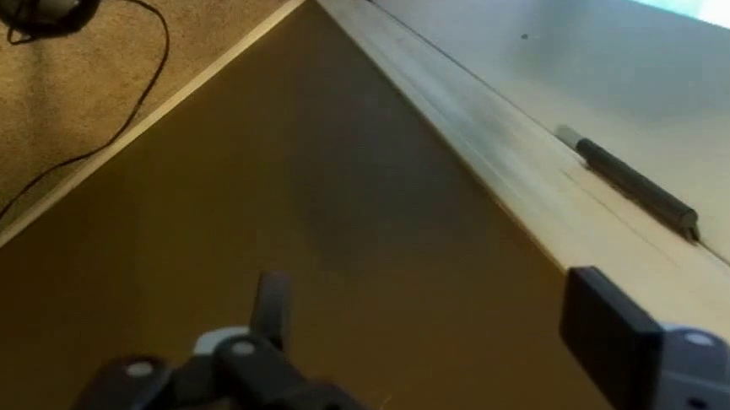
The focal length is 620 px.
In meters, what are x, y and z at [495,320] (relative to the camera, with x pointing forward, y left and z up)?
(0.375, -0.077, -0.069)

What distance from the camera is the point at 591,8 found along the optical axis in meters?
0.593

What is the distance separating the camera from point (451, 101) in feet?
1.938

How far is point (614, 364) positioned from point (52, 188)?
143.7 cm

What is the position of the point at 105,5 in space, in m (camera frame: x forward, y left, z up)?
(1.229, 0.526, 0.404)

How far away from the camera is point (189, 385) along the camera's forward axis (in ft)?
0.373

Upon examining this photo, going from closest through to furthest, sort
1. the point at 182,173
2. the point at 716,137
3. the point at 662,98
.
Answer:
the point at 716,137, the point at 662,98, the point at 182,173

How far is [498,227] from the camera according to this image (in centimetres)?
43.2

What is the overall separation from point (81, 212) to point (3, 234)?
37.8 centimetres

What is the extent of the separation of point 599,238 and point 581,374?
8.6 centimetres

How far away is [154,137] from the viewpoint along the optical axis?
121.3cm

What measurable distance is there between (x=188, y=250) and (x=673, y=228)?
1.731 feet

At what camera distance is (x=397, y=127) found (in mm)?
623

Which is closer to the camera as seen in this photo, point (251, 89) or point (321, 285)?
point (321, 285)

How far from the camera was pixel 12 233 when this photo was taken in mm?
1333

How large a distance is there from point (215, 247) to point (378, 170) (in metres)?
0.218

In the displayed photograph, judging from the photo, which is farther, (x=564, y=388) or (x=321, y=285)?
(x=321, y=285)

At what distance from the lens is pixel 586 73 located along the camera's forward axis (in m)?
0.519

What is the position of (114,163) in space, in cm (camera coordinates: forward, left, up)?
(124.9, 51.9, 8.7)

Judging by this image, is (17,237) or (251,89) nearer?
(251,89)

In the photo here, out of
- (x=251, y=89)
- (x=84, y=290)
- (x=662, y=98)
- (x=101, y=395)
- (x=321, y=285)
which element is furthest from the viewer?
(x=251, y=89)

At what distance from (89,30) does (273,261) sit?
0.917 m

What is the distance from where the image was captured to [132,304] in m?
0.703
